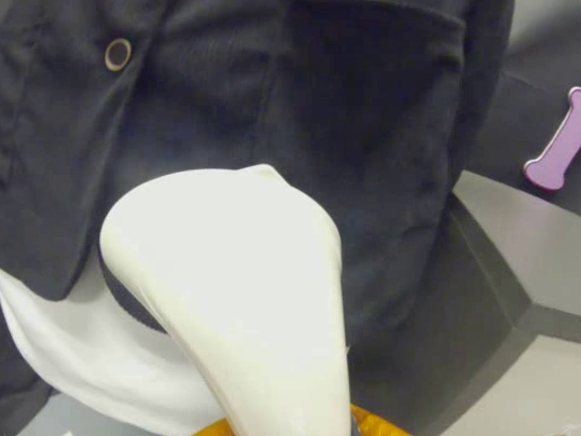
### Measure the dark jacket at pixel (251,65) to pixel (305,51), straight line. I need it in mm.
27 mm.

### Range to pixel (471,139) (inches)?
8.7 in.

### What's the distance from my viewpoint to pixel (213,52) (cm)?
16.1 cm.

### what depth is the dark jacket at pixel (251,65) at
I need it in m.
0.163 m.

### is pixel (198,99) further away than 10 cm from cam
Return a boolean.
True

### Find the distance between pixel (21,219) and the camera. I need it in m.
0.203 m.

